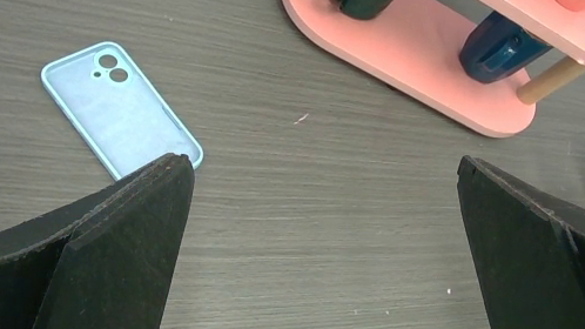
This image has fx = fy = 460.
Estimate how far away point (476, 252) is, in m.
0.133
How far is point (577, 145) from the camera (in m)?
0.698
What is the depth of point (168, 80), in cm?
45.6
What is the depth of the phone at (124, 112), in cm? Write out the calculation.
Actual span ~ 7.7 cm
Endpoints: (87, 142), (155, 89)
Span in the image = sqrt((155 - 87)**2 + (142 - 89)**2) = 86 px
Depth = focal length * actual span / span in the image = 460 * 7.7 / 86 = 41.2 cm
